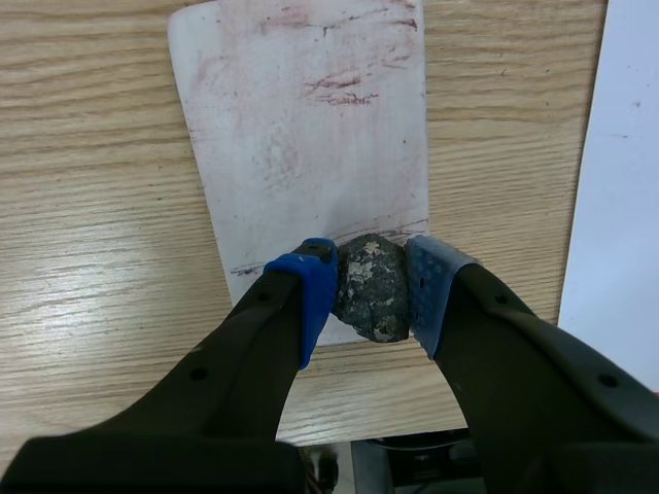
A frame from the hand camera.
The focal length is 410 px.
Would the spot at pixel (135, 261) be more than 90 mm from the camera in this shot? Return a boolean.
true
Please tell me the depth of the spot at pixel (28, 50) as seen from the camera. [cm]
approx. 10.0 cm
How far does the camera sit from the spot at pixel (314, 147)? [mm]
approx. 105 mm
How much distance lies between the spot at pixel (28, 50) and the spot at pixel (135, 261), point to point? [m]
approx. 0.061 m
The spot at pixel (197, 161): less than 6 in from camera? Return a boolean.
true
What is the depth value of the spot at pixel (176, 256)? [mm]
approx. 126 mm
